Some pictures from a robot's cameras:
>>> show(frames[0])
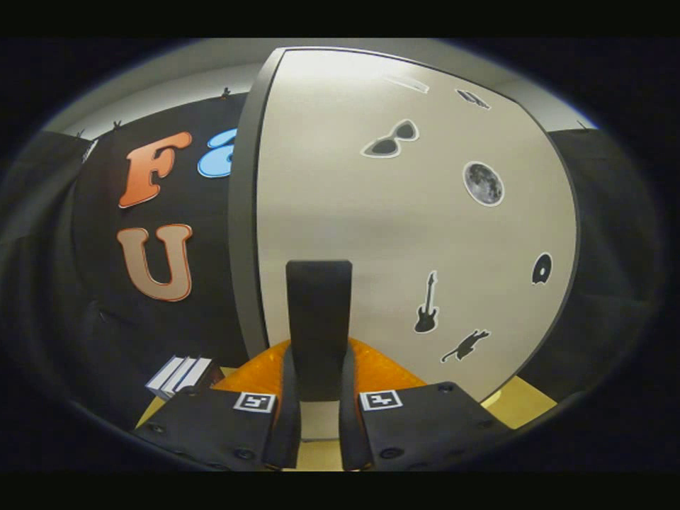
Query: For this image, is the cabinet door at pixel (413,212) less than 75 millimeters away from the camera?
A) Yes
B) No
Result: B
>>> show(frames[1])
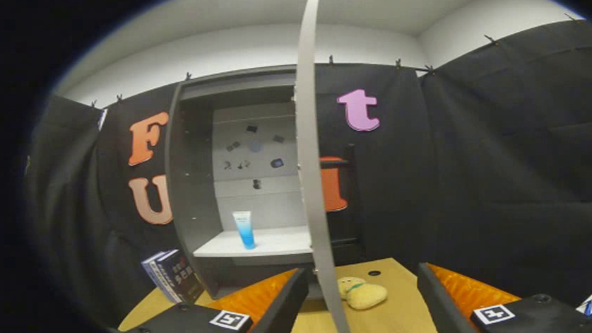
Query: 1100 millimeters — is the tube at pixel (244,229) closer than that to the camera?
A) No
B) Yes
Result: B
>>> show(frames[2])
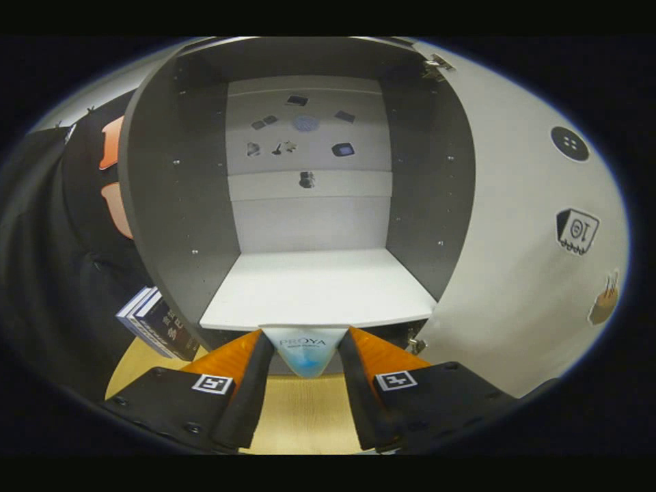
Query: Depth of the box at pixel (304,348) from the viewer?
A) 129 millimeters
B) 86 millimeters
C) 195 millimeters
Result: A
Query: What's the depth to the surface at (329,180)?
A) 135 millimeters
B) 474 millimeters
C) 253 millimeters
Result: B
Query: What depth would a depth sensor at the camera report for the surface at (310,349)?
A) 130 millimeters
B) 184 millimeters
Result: A
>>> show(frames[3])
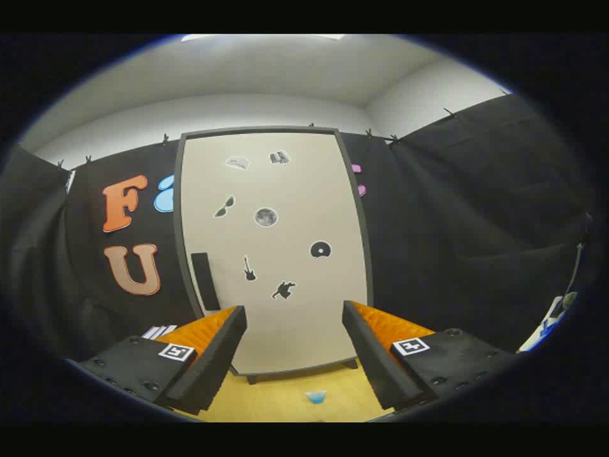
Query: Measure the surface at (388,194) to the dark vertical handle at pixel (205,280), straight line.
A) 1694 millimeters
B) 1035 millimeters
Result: B
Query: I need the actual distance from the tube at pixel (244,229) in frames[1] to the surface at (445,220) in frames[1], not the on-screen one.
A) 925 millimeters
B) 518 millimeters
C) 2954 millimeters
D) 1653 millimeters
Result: A
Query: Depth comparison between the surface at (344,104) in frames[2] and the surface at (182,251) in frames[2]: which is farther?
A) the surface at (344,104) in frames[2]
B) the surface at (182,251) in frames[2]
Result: A
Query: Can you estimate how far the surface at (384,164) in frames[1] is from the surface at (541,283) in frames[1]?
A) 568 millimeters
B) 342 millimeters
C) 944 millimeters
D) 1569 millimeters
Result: C
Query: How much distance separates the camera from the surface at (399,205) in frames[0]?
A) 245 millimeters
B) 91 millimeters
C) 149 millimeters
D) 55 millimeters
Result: C
